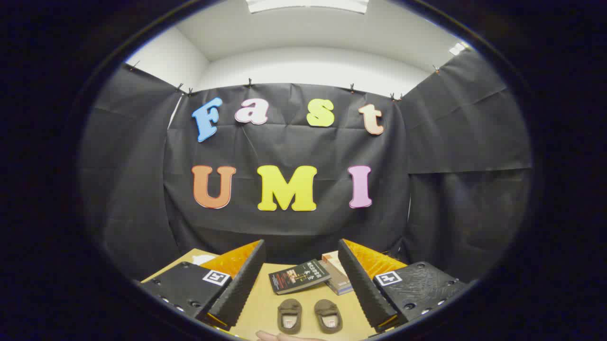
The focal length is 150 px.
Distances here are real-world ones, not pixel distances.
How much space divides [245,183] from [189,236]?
67.4 cm

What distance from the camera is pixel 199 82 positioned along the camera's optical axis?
1020 mm

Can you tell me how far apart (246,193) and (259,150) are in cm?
31.3

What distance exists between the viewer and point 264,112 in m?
0.967

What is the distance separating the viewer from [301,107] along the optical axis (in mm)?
1006

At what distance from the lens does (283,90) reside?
1.017m

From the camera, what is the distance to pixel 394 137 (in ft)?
3.308

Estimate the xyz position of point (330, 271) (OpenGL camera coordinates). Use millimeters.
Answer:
(104, -516, -550)

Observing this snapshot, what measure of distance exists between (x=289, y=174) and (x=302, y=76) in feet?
3.287

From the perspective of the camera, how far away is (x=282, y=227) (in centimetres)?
85.3

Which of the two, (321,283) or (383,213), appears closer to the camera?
(321,283)

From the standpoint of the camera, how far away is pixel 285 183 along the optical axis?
0.901 meters

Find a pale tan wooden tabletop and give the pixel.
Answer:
(266, 302)

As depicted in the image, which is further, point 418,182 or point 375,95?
point 375,95

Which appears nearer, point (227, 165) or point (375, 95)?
point (227, 165)

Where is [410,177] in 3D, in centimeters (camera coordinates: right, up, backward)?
(77.3, -4.1, -96.7)

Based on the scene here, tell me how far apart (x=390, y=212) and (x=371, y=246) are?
312 millimetres

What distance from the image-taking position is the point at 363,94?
1.073m

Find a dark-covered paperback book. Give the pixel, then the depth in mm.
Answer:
(298, 276), 519 mm
